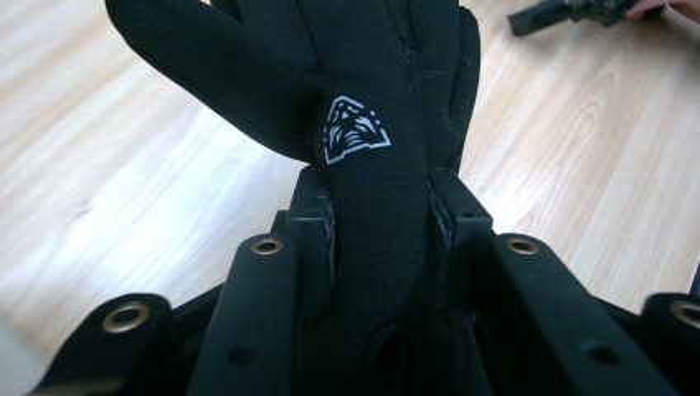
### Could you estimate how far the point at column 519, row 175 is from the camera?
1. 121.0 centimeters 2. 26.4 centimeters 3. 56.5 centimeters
2

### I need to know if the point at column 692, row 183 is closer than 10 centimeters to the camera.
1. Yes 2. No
2

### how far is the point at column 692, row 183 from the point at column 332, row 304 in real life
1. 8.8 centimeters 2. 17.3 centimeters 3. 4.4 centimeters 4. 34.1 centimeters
4

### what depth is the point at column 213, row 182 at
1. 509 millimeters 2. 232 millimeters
2

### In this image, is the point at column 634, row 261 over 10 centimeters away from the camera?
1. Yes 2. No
1

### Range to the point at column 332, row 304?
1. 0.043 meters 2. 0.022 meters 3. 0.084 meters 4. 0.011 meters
3

